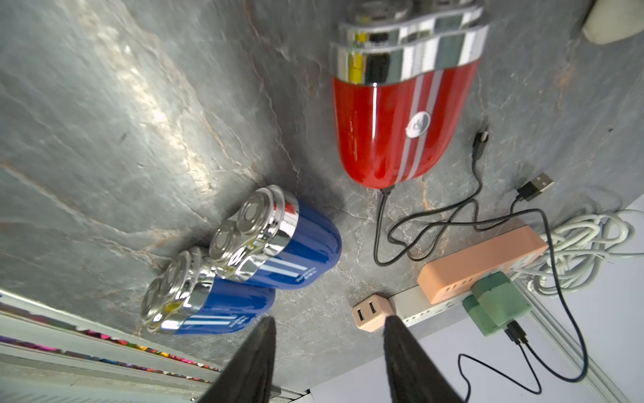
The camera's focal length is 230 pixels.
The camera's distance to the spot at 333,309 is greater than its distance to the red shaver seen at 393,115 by 20.1 cm.
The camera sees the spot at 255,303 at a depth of 14.8 cm.
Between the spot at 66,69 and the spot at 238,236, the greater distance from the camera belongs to the spot at 238,236.
